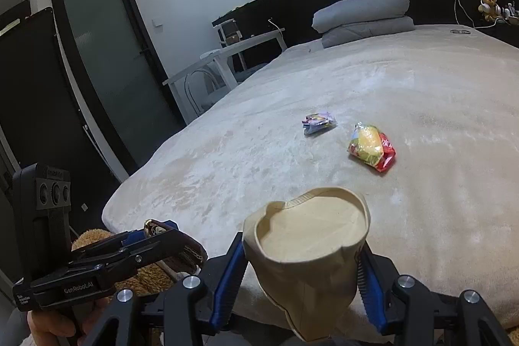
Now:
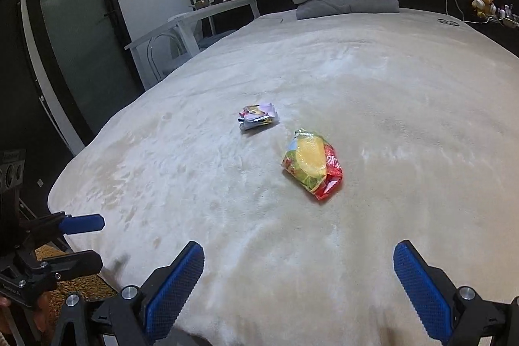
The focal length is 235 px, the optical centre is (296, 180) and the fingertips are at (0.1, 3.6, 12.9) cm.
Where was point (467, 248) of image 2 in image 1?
[497, 193]
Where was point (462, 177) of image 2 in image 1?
[485, 147]
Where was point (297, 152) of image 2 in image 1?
[359, 139]
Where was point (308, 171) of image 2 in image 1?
[369, 151]
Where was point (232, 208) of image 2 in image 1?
[310, 189]
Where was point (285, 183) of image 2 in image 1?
[351, 165]
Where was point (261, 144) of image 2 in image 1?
[326, 141]
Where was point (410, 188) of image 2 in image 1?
[446, 159]
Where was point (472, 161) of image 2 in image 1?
[491, 137]
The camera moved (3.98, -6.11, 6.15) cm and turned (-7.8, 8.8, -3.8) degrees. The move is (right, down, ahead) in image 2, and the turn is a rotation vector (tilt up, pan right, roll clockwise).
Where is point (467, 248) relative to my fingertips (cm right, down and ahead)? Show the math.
Same point in image 1: (497, 193)
Lens distortion: too large to triangulate
Depth by eye ≈ 16.3 cm
Right of the camera ≈ 15.3 cm
Down from the camera ≈ 6.1 cm
From the fingertips = (right, down, depth) − fingertips = (15.3, 6.1, 16.3) − (0.1, 3.6, 12.9) = (15.2, 2.5, 3.4) cm
Would the fingertips close on that exact spot? no
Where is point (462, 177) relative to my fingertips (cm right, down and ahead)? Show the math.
Same point in image 1: (485, 147)
Lens distortion: too large to triangulate
Depth by eye ≈ 21.3 cm
Right of the camera ≈ 18.3 cm
Down from the camera ≈ -0.3 cm
From the fingertips = (right, down, depth) − fingertips = (18.3, -0.3, 21.3) − (0.1, 3.6, 12.9) = (18.2, -3.9, 8.4) cm
Would the fingertips close on that exact spot? no
